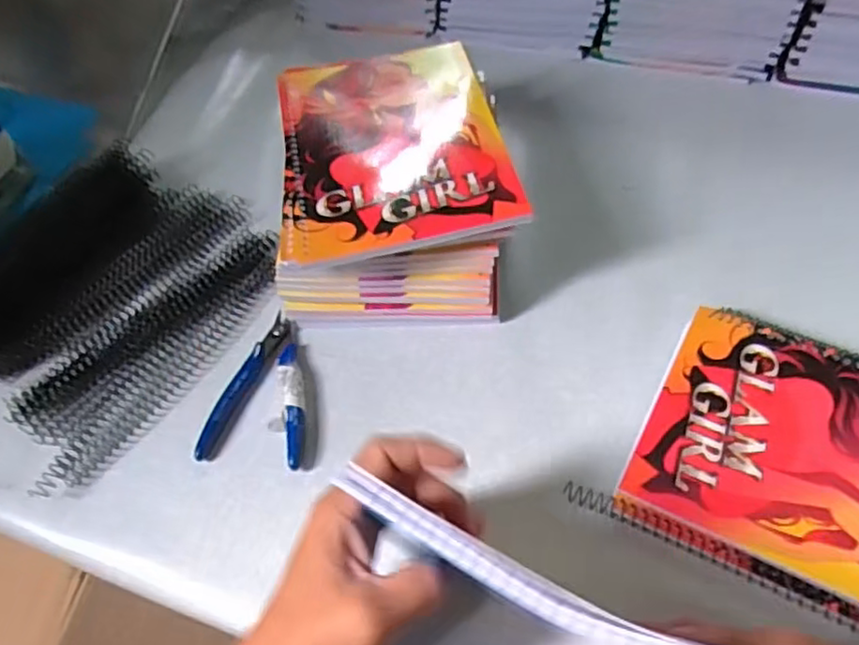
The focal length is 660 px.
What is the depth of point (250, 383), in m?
0.449
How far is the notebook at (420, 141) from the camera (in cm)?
46.5
